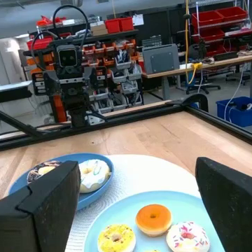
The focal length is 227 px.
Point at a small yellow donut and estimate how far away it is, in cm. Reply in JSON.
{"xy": [116, 238], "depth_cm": 28.8}
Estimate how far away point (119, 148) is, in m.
0.587
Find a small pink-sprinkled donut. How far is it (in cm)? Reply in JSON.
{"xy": [186, 237], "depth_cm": 27.2}
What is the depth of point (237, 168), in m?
0.412
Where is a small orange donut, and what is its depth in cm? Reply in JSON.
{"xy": [152, 218], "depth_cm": 30.6}
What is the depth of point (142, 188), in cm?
40.5
